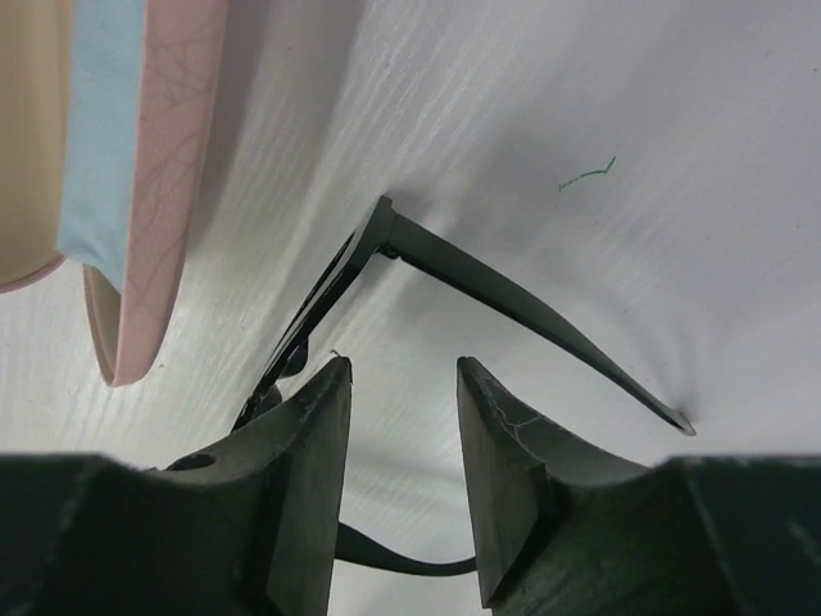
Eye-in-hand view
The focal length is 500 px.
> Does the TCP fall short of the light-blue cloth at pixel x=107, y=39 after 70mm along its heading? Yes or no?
No.
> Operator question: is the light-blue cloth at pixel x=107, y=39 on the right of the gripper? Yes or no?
No.
